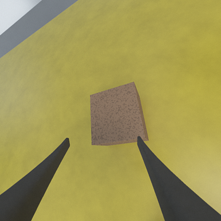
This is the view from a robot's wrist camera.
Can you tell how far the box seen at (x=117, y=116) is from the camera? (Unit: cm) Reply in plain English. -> The depth of the box seen at (x=117, y=116) is 20.0 centimetres.
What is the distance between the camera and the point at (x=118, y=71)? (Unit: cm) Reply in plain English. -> Seen from the camera, the point at (x=118, y=71) lies at a depth of 31.8 centimetres.
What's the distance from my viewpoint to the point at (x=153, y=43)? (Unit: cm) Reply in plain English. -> In camera coordinates, the point at (x=153, y=43) has a depth of 30.1 centimetres.
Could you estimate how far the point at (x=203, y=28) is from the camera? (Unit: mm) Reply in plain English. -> The camera sees the point at (x=203, y=28) at a depth of 260 millimetres.
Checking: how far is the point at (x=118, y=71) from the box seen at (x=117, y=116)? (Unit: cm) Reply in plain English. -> Straight-line distance, the point at (x=118, y=71) to the box seen at (x=117, y=116): 17.2 centimetres.
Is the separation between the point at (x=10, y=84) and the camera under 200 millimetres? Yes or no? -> No
